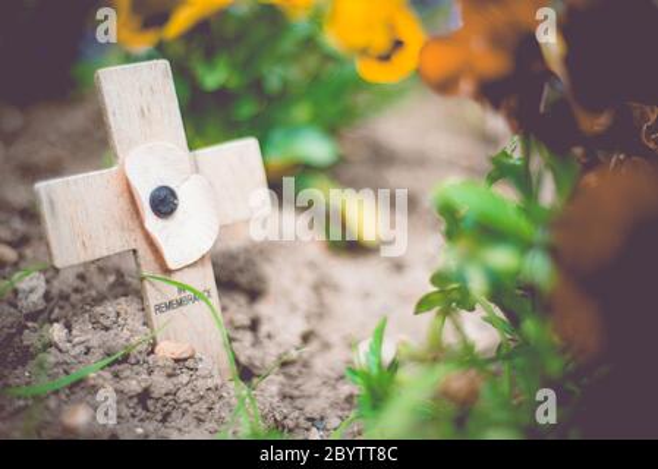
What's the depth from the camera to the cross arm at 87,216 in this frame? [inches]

~12.7 in

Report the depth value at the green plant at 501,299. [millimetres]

~312 mm

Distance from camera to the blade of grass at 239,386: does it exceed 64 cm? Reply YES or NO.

NO

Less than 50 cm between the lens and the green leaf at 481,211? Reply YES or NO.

YES

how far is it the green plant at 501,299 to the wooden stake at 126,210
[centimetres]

~11.7 cm

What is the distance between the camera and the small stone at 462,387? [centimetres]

~33.0 cm

